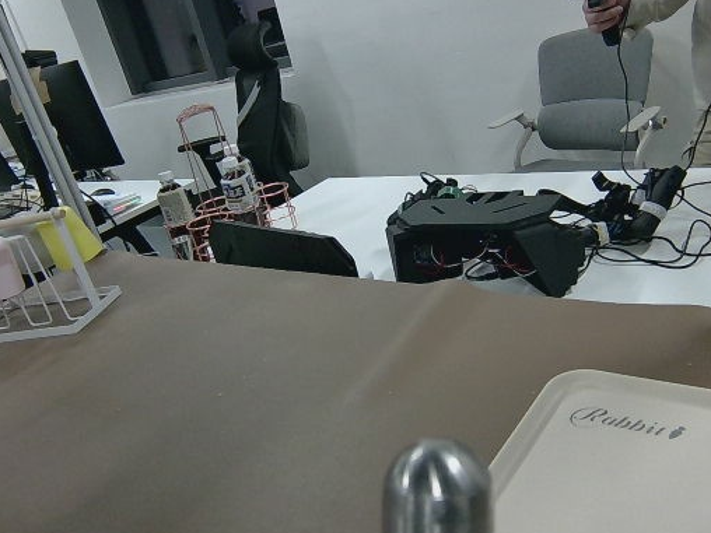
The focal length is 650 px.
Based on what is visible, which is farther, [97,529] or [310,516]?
[97,529]

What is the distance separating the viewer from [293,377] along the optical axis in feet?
2.353

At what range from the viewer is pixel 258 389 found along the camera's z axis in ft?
2.336

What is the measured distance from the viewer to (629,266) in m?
0.966

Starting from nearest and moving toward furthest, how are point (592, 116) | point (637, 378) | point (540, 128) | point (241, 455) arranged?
point (637, 378) → point (241, 455) → point (592, 116) → point (540, 128)

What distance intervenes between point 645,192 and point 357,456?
697mm

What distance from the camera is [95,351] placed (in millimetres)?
913

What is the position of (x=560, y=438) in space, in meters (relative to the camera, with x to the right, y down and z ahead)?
(0.167, 0.140, 0.522)

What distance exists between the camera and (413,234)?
39.62 inches

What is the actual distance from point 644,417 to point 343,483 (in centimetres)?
25.3

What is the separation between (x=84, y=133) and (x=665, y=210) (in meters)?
1.667

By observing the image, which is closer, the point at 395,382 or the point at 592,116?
the point at 395,382

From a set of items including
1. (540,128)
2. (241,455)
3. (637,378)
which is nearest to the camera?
(637,378)

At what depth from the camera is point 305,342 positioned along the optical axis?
0.782 metres

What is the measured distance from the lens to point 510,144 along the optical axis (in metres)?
2.827

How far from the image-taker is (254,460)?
60.3cm

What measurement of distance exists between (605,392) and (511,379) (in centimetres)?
8.7

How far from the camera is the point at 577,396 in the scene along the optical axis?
56.3cm

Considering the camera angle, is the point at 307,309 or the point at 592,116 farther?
the point at 592,116

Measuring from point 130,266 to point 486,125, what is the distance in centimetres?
201.6

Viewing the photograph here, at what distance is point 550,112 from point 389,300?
1913mm

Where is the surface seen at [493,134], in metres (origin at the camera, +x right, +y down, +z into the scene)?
(0.614, -0.586, 2.855)

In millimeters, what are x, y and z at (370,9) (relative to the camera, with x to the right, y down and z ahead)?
(67, -1166, 2918)
